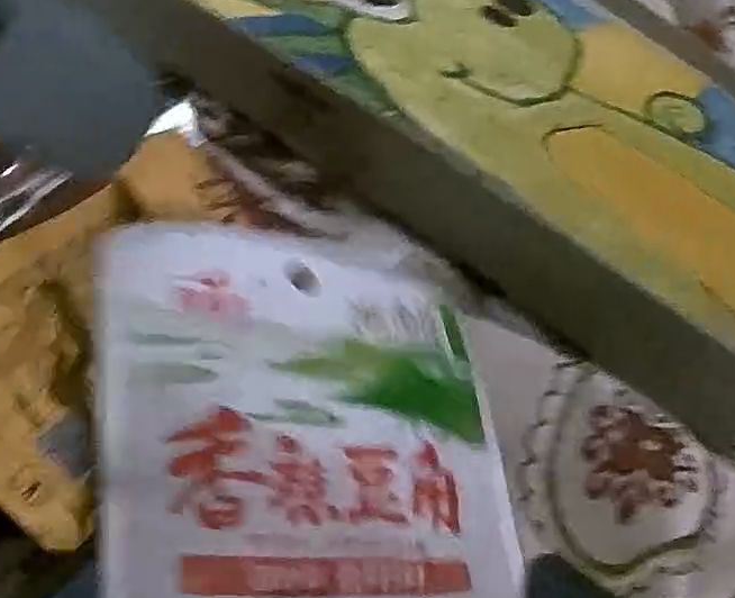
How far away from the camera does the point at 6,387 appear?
0.157 metres

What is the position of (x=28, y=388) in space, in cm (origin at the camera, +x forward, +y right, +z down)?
(15.9, -6.8, 1.7)

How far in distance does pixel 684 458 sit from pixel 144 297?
147 mm

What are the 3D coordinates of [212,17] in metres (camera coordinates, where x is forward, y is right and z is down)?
(0.279, -0.053, -0.100)

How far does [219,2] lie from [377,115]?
12.8 cm

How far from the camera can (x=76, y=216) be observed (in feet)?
0.618

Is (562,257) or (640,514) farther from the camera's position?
(562,257)

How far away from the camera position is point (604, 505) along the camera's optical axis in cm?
20.4

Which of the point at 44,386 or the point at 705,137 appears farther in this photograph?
the point at 705,137

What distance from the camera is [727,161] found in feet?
1.356

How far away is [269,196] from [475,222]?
0.066m

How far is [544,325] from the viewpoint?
270 mm

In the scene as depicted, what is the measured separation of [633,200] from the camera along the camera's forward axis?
348 mm

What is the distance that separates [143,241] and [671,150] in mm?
306

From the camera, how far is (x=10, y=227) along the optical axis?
20.1cm

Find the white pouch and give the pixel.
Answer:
(310, 486)

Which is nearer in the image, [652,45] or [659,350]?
[659,350]

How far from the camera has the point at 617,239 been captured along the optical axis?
1.058 ft
